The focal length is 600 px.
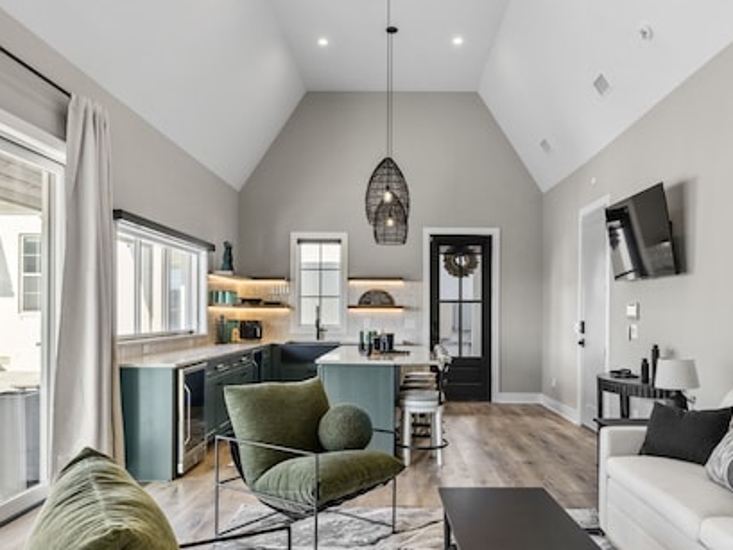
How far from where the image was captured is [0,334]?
358cm

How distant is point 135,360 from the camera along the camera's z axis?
4.66m

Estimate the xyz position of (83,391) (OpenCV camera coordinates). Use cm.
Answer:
(-181, 75, 387)

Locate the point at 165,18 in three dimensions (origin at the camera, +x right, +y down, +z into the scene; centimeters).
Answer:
(-146, -186, 460)

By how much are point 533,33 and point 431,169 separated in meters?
2.70

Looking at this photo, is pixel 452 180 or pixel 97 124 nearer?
pixel 97 124

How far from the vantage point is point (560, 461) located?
4854mm

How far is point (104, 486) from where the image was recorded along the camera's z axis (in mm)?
1256

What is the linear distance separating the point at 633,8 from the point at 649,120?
38.5 inches

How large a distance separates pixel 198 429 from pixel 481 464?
7.57ft

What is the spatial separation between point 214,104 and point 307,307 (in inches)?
122

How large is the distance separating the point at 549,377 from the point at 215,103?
5.18 meters

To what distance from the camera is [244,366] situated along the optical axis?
6394 millimetres

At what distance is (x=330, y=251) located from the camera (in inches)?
329

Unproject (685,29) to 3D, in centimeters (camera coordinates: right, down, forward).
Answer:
(210, -160, 401)

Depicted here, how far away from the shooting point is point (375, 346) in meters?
5.76

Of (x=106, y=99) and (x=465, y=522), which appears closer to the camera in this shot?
(x=465, y=522)

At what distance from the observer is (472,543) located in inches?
81.0

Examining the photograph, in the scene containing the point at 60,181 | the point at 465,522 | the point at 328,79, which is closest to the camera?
the point at 465,522

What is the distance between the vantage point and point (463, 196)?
8.31 metres

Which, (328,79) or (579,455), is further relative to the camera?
(328,79)

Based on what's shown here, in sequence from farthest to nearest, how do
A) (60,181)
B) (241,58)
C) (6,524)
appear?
(241,58)
(60,181)
(6,524)

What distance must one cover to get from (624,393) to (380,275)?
14.3ft
